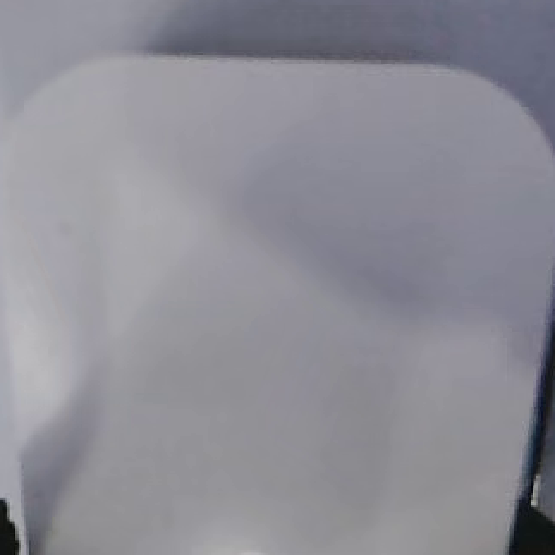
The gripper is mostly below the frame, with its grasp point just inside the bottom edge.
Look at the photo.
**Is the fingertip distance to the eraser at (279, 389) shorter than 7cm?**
yes

